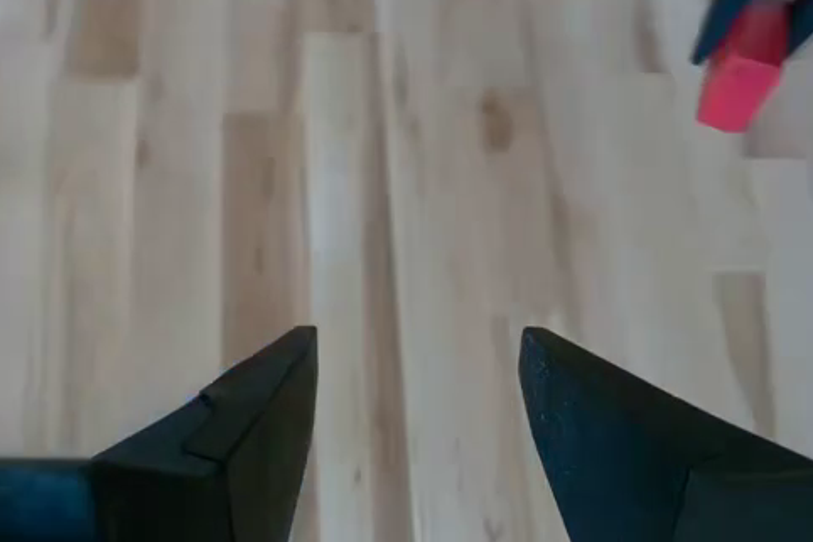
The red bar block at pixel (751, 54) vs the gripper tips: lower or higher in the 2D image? higher
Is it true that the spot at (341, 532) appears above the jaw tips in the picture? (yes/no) no
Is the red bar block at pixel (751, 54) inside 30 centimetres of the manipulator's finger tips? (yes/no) yes
